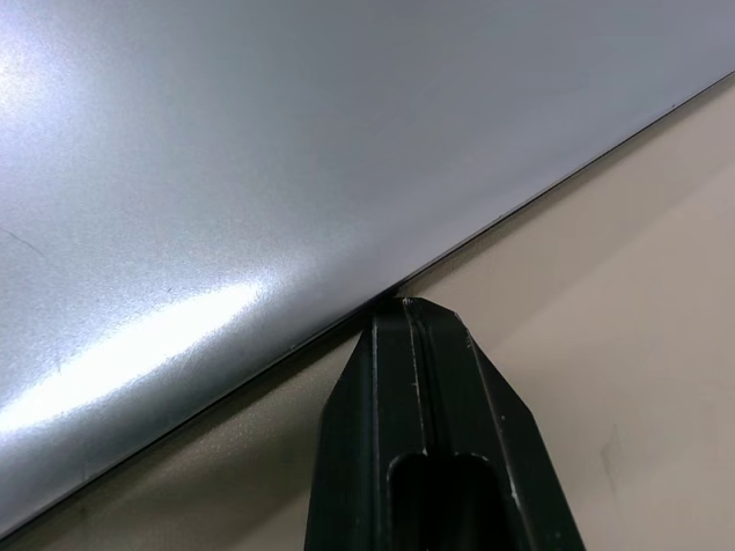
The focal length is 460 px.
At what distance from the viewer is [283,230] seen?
8.6 centimetres

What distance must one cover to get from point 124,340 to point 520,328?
8.0 cm

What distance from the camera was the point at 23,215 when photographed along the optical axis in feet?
0.258

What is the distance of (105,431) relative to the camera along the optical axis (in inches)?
2.91

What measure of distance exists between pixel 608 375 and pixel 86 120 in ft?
0.402

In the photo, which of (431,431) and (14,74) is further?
(14,74)

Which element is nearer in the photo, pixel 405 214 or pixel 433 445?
pixel 433 445

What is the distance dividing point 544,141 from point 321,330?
7.2 cm

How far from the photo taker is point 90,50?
0.089 metres

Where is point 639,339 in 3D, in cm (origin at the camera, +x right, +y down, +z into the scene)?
(6.5, 1.5, 10.8)

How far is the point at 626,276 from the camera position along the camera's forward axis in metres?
0.112

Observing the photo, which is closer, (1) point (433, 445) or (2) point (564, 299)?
(1) point (433, 445)

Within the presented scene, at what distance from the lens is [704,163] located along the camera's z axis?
0.127 meters

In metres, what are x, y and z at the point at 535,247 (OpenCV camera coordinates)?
(0.040, -0.007, 0.108)

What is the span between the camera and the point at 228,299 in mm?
81

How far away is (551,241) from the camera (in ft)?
0.359

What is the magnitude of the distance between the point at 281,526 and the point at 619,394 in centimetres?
7.8

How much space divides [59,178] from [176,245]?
2.5cm

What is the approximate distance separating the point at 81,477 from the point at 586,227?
0.386 feet

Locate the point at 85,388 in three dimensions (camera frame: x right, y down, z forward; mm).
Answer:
(-46, 18, 73)

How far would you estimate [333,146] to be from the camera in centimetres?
9.4
